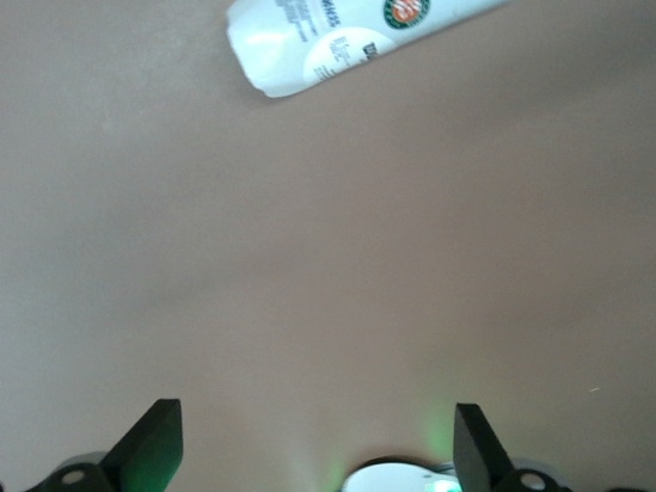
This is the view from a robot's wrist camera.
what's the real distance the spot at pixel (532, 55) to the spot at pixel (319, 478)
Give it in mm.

around 603 mm

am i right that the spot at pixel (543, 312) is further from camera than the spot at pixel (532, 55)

yes

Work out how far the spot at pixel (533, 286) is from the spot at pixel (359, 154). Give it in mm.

around 227 mm

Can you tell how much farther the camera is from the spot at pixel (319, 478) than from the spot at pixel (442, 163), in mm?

around 252 mm

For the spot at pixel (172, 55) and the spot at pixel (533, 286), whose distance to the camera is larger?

the spot at pixel (533, 286)

